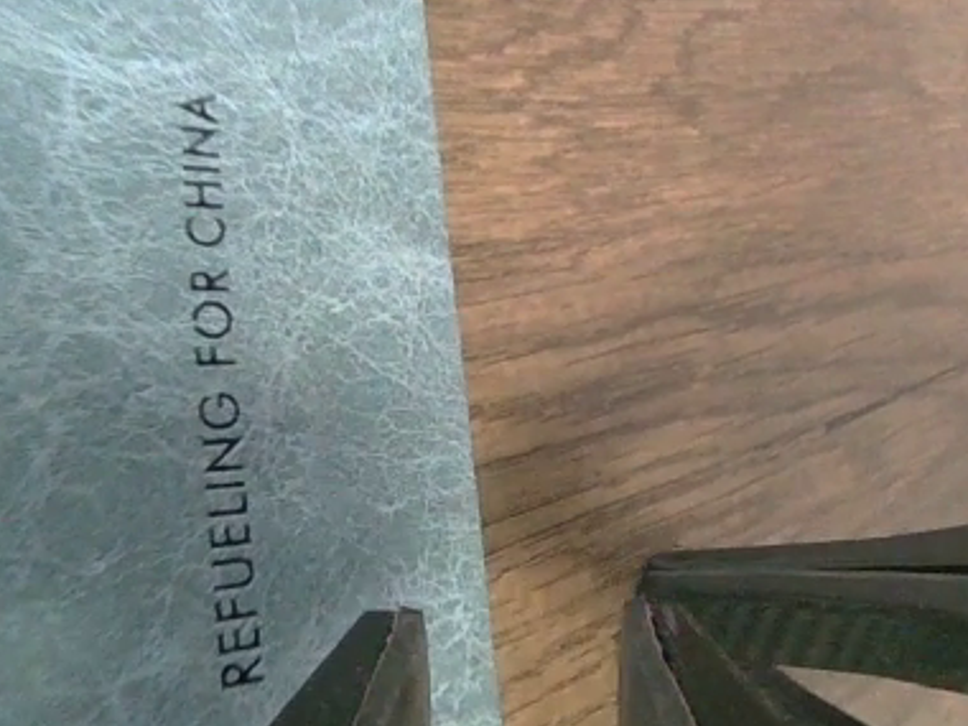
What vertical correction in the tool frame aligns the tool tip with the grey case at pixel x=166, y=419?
Up: 1.6 cm.
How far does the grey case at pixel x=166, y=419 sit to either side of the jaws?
Left: 3.8 cm.
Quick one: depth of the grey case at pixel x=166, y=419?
10.6 cm.
